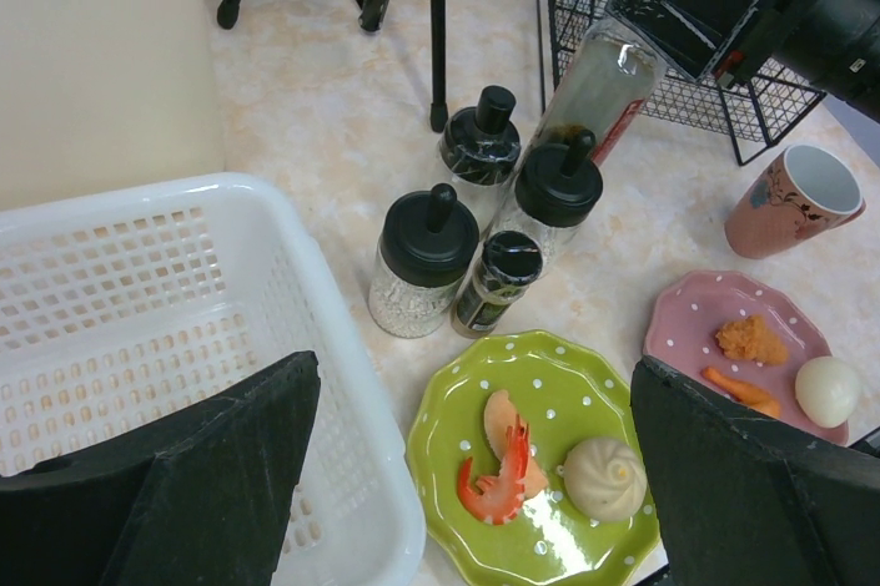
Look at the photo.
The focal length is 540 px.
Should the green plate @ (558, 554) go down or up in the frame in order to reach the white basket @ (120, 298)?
up
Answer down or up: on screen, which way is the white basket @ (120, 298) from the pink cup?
down
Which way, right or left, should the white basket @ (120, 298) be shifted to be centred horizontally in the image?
right
